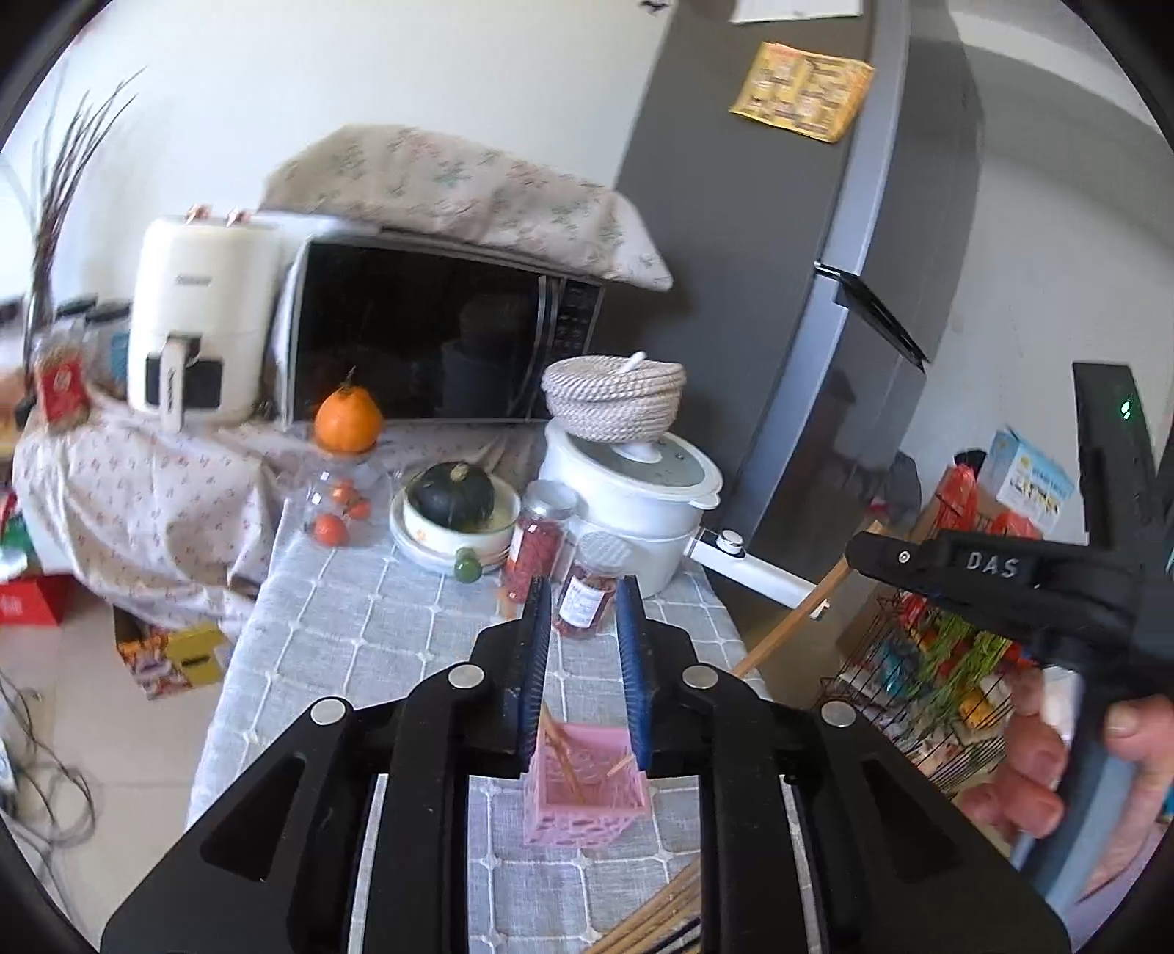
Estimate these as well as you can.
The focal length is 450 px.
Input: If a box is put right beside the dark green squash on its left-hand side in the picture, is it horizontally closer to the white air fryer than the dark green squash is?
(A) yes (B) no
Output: (A)
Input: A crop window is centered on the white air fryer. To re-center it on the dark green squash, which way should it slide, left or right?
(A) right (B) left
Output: (A)
